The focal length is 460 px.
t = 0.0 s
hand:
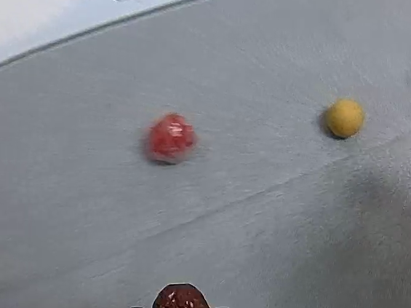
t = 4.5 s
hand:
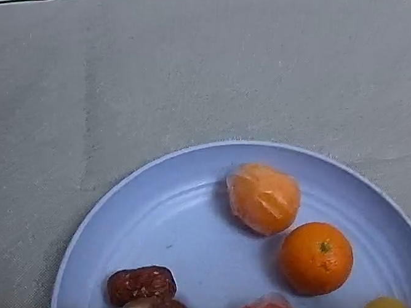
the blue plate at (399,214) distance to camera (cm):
23
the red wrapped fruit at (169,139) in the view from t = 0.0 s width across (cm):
3
